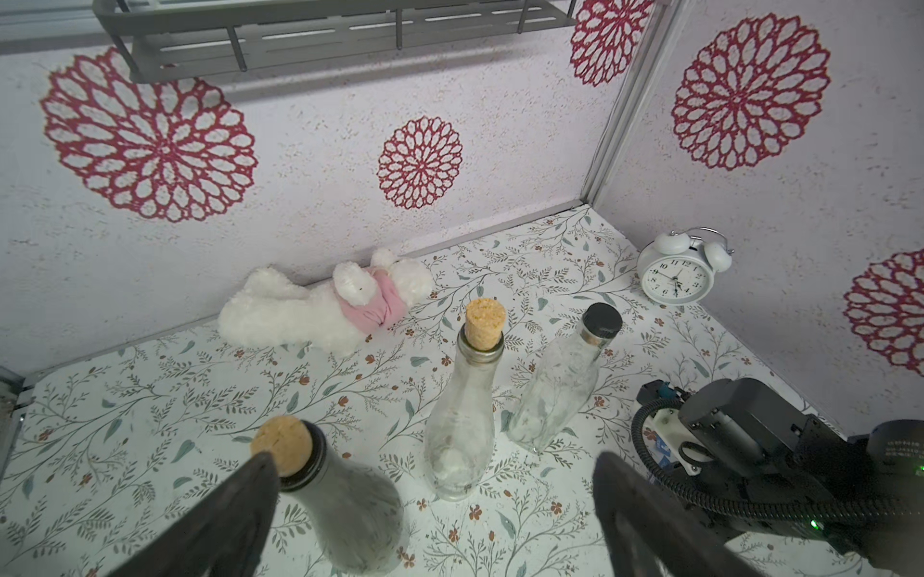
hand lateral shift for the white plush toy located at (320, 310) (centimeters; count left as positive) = +17
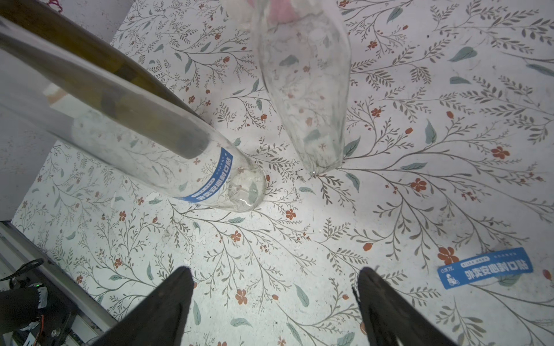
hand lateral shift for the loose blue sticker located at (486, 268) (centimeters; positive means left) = -22
